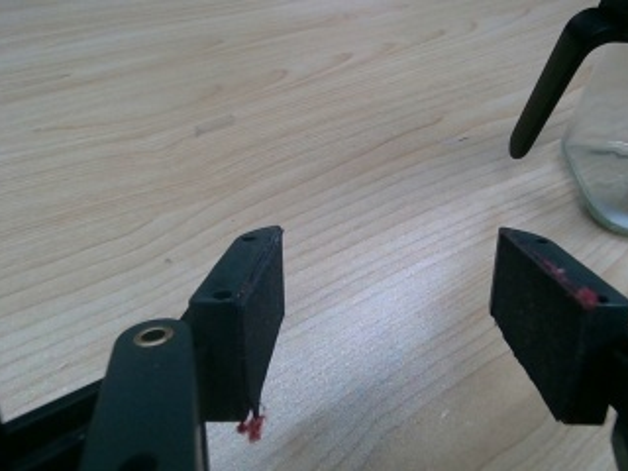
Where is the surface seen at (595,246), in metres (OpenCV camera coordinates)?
(0.115, 0.004, 0.164)

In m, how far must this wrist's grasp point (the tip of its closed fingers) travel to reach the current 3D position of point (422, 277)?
0.05

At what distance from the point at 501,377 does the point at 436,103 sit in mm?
167

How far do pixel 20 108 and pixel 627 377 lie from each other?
28.9cm

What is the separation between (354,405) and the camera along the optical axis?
12.5 centimetres

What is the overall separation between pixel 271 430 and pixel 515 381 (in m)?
0.07

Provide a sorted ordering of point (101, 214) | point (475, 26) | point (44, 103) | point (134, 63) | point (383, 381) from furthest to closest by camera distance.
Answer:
point (475, 26) → point (134, 63) → point (44, 103) → point (101, 214) → point (383, 381)

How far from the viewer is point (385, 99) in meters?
0.25

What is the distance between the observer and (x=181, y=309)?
0.495ft

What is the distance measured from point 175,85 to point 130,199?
10.1 centimetres

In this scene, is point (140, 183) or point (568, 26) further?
point (140, 183)

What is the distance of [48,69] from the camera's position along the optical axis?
27.5 centimetres

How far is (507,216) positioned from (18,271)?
193mm

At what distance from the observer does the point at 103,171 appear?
0.670ft

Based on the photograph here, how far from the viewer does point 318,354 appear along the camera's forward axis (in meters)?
0.14

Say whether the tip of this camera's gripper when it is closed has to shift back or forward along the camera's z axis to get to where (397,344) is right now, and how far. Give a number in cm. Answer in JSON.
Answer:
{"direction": "forward", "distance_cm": 2.6}

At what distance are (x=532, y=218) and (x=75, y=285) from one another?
18.2 centimetres

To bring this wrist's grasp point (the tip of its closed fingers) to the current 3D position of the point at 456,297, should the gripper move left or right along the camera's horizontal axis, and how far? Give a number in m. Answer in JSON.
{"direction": "right", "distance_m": 0.033}

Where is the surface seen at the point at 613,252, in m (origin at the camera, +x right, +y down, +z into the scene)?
(0.121, 0.007, 0.162)

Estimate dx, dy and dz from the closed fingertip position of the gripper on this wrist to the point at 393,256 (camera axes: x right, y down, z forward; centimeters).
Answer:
(1.2, 0.0, 5.2)

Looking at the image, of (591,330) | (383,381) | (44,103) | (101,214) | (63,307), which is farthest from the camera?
(44,103)

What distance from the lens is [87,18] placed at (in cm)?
33.0

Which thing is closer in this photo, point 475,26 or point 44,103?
point 44,103

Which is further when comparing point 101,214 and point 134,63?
point 134,63

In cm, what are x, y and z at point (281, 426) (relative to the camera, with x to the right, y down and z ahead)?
(-0.9, 5.5, 12.2)

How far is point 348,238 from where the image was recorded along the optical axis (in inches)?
6.75

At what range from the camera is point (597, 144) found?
0.685 feet
